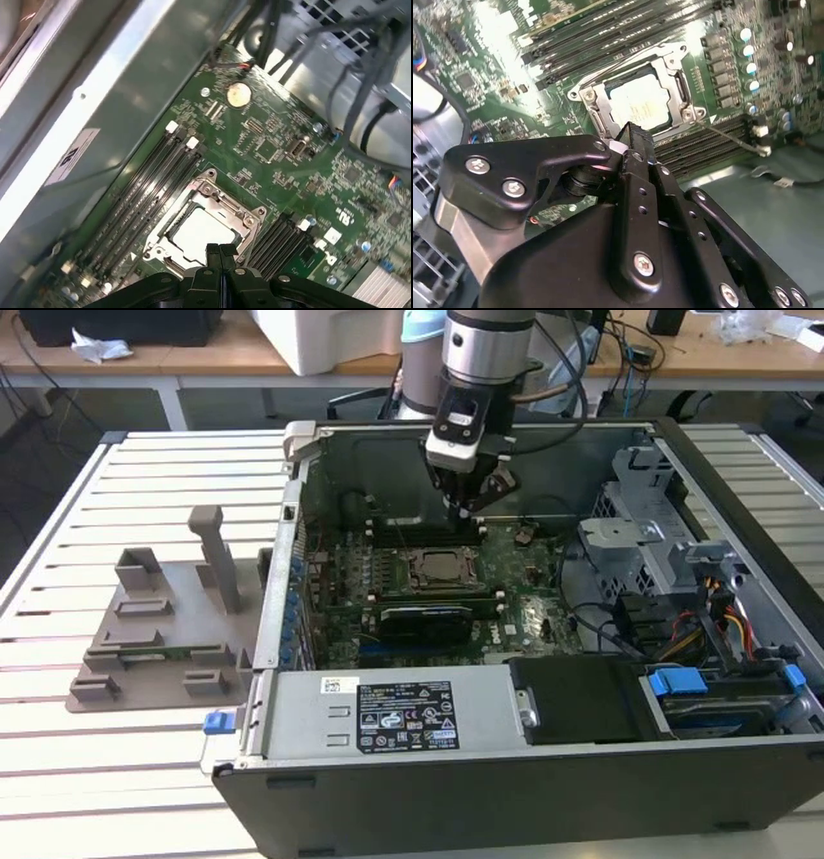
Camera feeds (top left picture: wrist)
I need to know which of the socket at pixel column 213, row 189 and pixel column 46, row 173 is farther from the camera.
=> the socket at pixel column 213, row 189
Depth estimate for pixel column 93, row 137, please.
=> 11.7 centimeters
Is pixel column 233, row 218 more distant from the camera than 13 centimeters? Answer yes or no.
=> yes
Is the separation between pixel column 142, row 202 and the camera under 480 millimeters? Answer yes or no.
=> yes
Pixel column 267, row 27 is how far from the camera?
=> 22.1 centimeters
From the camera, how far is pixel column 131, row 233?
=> 22.7 centimeters
